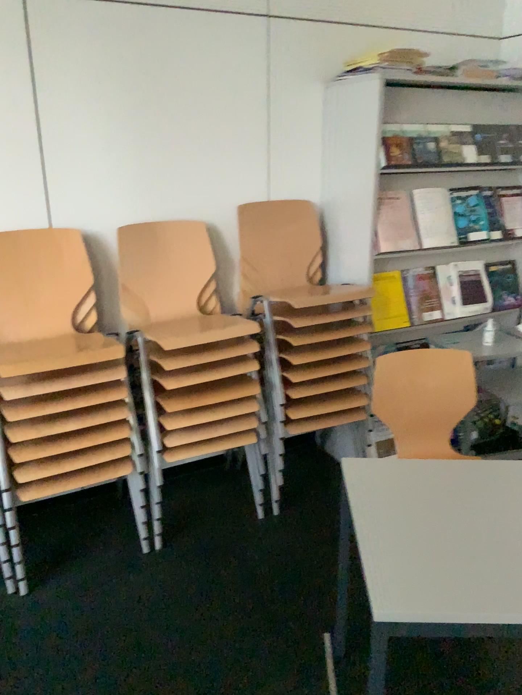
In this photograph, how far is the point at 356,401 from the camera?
8.55 ft

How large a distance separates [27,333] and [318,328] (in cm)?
118

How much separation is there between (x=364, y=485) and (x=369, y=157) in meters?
1.60

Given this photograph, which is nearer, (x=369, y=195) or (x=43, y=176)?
(x=43, y=176)

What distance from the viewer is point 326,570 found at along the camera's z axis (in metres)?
2.28

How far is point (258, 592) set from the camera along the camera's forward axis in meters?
2.17

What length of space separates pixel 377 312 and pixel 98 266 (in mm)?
1290

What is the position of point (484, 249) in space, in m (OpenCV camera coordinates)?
(1.13, -0.46, 2.91)

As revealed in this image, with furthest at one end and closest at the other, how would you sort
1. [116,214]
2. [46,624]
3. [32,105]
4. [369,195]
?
[369,195] > [116,214] > [32,105] > [46,624]

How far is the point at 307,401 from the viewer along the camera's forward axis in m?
2.54

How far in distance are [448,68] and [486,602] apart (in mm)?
2417

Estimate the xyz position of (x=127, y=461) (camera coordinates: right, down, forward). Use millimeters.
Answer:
(-517, 477, 2262)

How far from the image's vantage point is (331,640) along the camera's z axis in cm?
193

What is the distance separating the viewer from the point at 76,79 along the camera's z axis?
7.34 ft

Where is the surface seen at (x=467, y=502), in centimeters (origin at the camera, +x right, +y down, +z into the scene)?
(53, 41, 147)

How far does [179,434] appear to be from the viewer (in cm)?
231

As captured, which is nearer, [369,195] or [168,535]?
[168,535]

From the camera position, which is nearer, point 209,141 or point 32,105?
point 32,105

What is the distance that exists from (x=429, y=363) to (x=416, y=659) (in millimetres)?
1069

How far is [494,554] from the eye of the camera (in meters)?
1.29

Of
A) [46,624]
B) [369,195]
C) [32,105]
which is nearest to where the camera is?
[46,624]

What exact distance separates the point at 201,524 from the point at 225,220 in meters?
1.39

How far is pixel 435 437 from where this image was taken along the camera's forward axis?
7.68 feet
